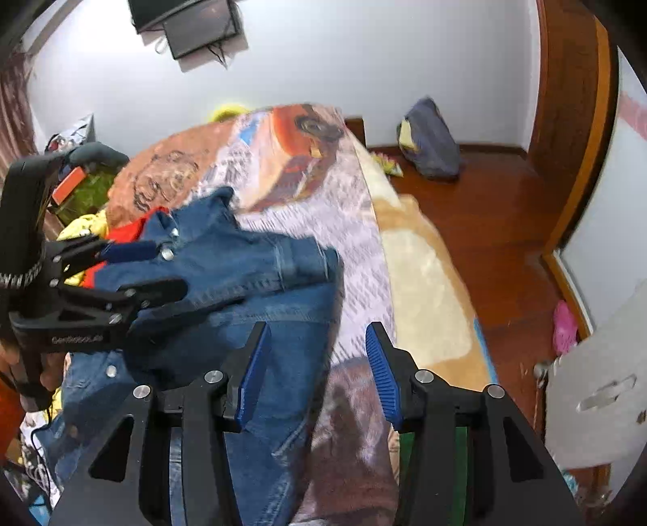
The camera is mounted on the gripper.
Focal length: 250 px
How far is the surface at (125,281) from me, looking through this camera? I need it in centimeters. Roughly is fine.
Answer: 33 cm
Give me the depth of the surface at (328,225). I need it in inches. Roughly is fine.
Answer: 13 in
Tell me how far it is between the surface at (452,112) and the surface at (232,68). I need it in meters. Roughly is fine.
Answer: 1.35 m
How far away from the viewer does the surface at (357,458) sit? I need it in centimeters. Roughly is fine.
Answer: 15 cm
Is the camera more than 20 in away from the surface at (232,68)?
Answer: yes
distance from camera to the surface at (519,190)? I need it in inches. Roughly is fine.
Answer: 43 in
